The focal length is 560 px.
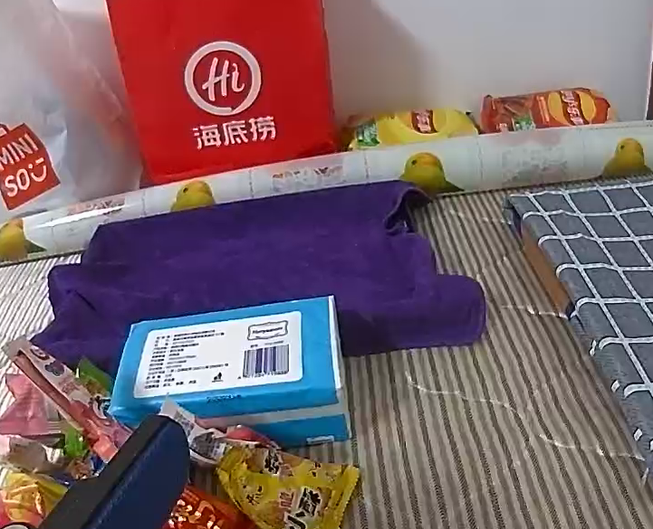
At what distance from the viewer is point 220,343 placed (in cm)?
37.3

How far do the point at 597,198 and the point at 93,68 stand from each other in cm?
59.5

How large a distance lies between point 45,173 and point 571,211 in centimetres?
57.3

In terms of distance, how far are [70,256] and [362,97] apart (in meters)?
0.419

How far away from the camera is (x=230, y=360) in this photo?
357 millimetres

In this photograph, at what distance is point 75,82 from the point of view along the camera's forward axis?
0.573 meters

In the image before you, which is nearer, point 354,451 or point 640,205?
point 354,451

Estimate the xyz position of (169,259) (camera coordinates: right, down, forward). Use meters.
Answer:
(-0.164, -0.005, 0.570)

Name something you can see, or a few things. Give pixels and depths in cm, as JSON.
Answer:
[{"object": "blue box", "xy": [235, 361], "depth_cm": 35.7}]

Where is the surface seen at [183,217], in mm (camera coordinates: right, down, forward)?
(-155, -50, 588)

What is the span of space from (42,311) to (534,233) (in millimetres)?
497

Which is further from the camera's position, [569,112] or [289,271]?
[569,112]

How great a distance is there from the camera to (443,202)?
0.601 metres

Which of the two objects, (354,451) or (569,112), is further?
(569,112)

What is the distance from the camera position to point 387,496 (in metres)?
0.320

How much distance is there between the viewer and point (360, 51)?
0.671 metres

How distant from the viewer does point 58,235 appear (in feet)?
1.967

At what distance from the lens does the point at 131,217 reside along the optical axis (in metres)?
0.592
